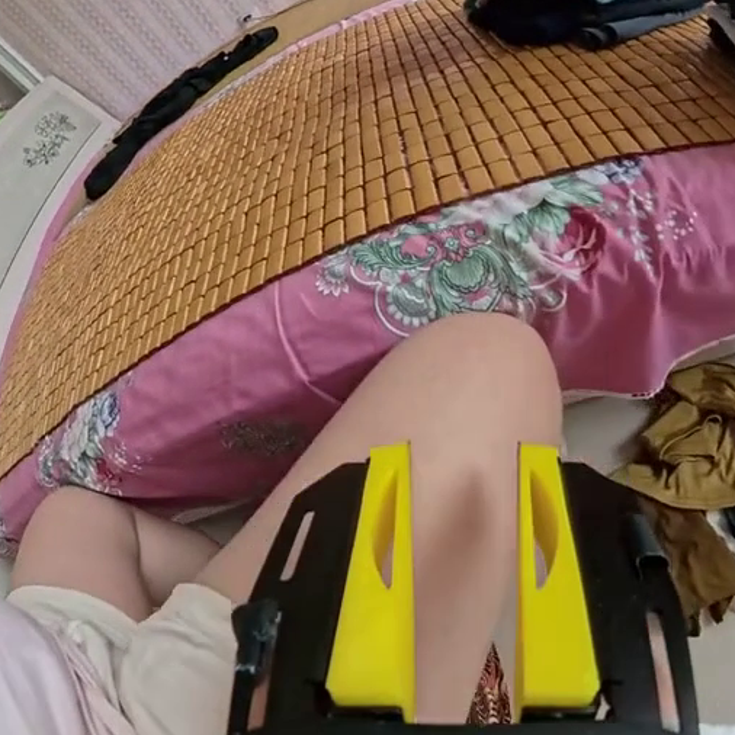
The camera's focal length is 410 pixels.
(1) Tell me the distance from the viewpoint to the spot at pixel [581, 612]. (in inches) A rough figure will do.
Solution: 2in
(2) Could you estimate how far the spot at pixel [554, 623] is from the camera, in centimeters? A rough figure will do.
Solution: 5cm
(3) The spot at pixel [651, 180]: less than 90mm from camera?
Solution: no
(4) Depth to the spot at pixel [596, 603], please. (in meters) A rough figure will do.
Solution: 0.06m
